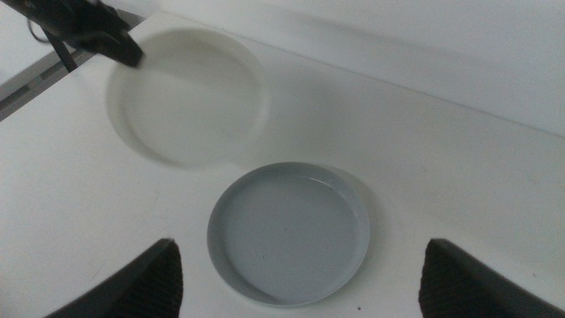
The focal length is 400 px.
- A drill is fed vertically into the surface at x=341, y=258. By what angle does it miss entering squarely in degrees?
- 1°
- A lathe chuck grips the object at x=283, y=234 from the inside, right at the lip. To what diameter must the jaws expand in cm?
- 18 centimeters
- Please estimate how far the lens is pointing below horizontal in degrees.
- 50°
